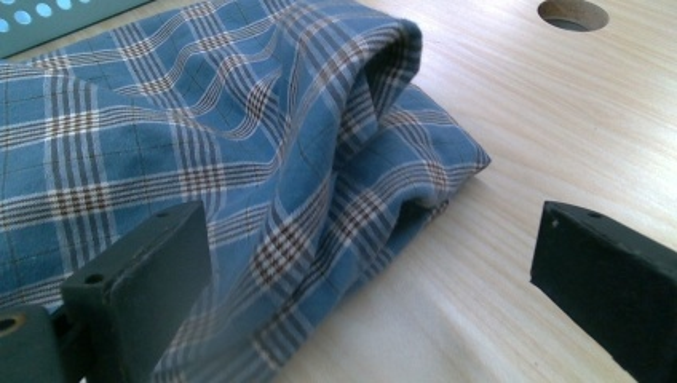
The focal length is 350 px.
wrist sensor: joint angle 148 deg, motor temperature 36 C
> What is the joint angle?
148 deg
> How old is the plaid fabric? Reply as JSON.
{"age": null, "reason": "can't tell from the photo"}
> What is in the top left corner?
Part of a light teal object with holes
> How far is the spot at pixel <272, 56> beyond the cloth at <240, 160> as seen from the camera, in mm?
23mm
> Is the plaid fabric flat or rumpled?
Rumpled
